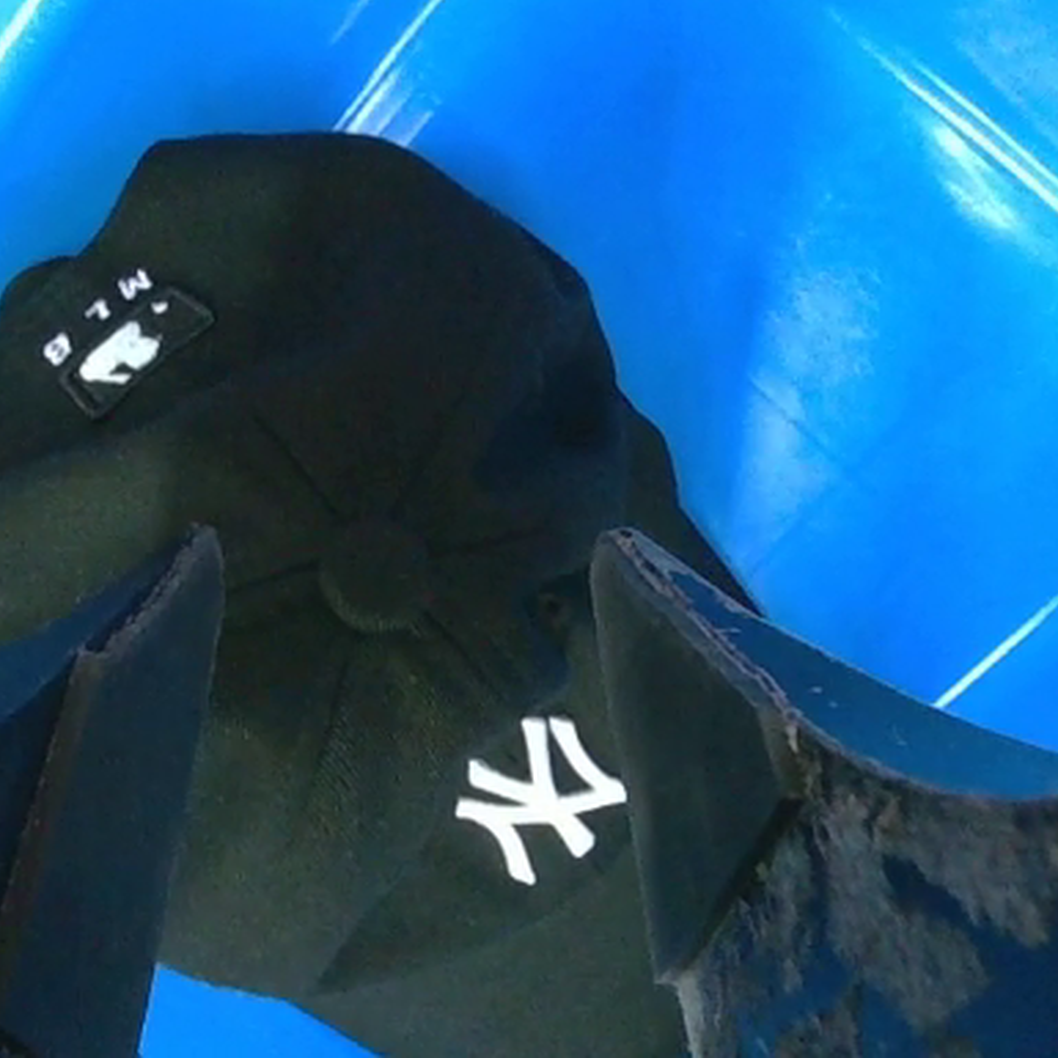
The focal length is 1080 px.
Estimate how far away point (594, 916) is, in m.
0.248
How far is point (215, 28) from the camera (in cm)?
23.6
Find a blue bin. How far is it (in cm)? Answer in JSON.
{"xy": [869, 48], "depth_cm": 27.6}
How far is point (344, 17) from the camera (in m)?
0.279
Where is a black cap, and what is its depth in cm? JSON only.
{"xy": [311, 355], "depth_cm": 17.8}
